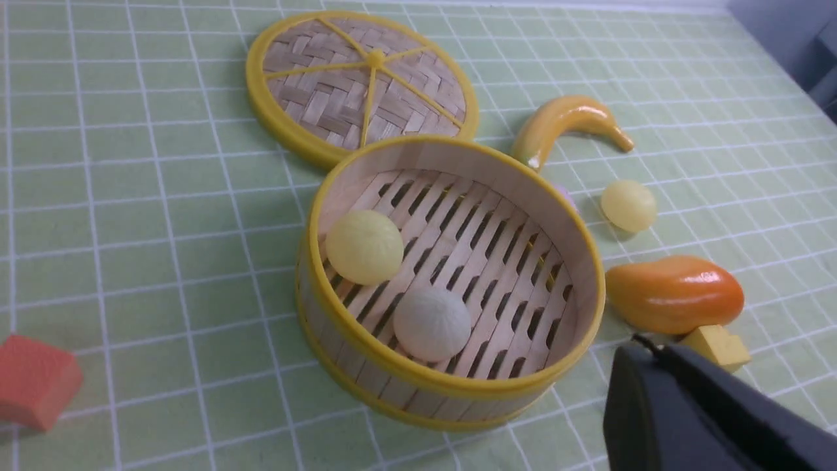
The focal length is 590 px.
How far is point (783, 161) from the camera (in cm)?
77.7
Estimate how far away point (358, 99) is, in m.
0.536
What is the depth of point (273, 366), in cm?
38.6
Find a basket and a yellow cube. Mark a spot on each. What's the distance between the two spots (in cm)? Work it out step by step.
Basket: at (498, 241), depth ≈ 49.0 cm
Yellow cube: at (719, 345), depth ≈ 47.7 cm
Gap across the image ≈ 19.4 cm
Depth gap = 49.0 - 47.7 = 1.3 cm
Distance = √(gap across the image² + depth gap²) = √(19.4² + 1.3²) = 19.4 cm
